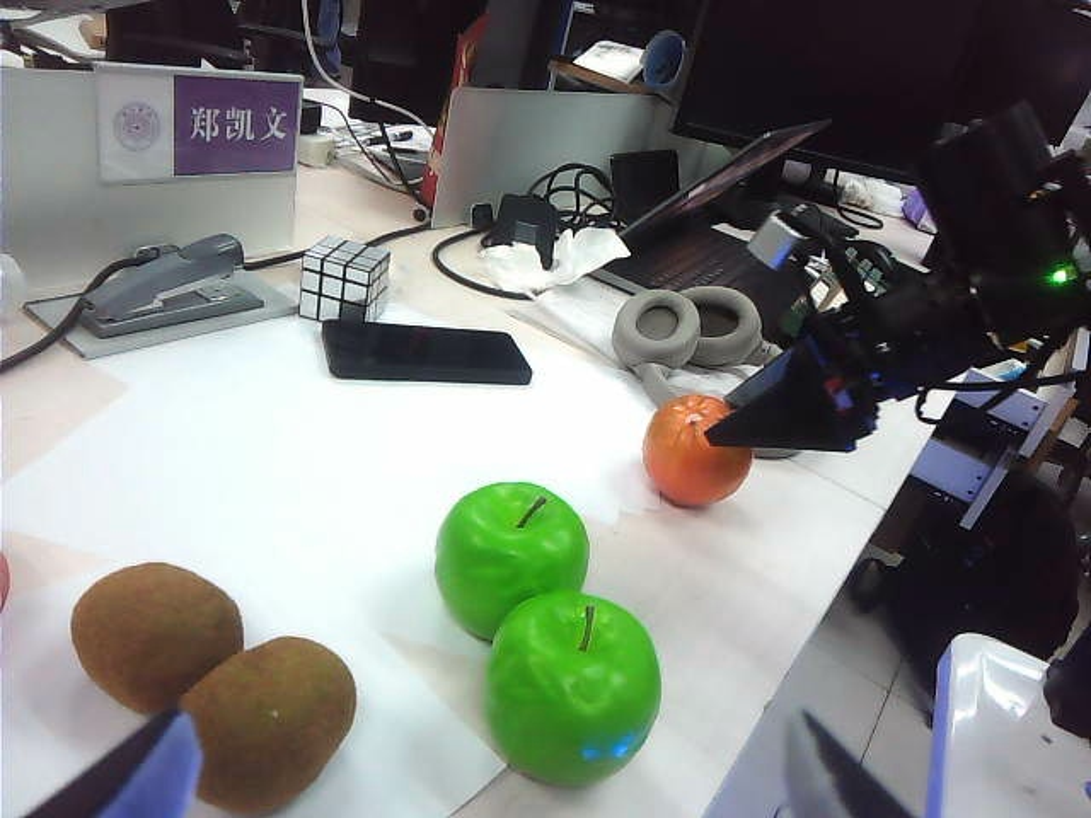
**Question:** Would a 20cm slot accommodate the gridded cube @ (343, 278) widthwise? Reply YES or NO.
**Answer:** YES

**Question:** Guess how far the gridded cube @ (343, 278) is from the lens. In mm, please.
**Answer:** 646mm

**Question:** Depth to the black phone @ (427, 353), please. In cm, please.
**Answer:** 63.8cm

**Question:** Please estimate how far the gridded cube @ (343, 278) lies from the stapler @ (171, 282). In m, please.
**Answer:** 0.128m

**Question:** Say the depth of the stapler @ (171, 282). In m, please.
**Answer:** 0.586m

